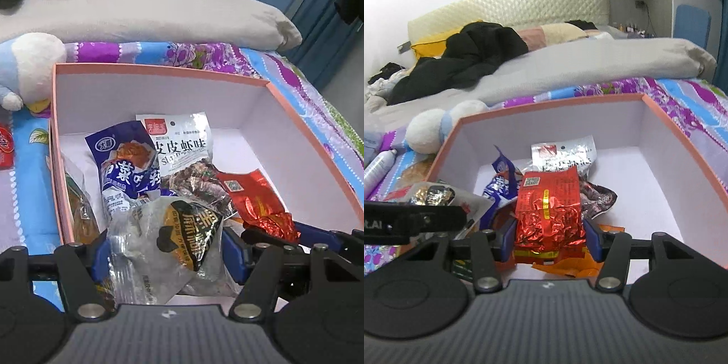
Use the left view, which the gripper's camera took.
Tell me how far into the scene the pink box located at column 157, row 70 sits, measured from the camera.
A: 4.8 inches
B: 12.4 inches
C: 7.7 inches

B

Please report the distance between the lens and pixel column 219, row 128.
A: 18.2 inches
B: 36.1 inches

A

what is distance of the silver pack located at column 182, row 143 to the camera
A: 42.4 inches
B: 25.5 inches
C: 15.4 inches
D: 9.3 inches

C

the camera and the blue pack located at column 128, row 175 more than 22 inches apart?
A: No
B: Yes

A

